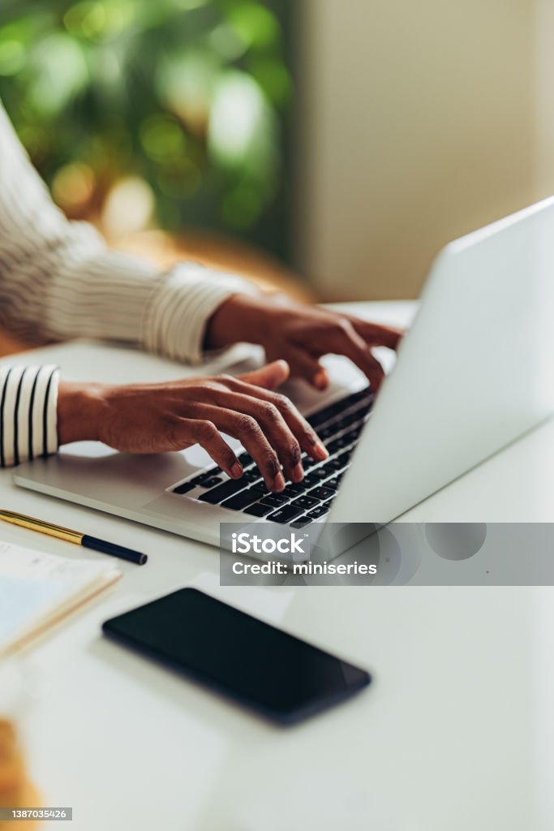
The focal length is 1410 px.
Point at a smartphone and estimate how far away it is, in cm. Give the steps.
Position in the image: (237, 656)
Edge pixels: (112, 618), (349, 695)
Apparent span = √((349 - 112)² + (695 - 618)²) = 249 px
Physical span ≈ 14.0 cm
Distance = focal length × physical span / apparent span = 1410 × 14.0 / 249 = 79.3 cm
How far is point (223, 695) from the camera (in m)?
0.77
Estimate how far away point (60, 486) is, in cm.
98.3
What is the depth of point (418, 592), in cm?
87.0
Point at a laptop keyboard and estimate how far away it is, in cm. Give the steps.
Position in the image: (304, 492)
Edge pixels: (221, 507), (371, 412)
Apparent span = √((371 - 221)² + (507 - 412)²) = 178 px
Physical span ≈ 12.3 cm
Distance = focal length × physical span / apparent span = 1410 × 12.3 / 178 = 97.4 cm
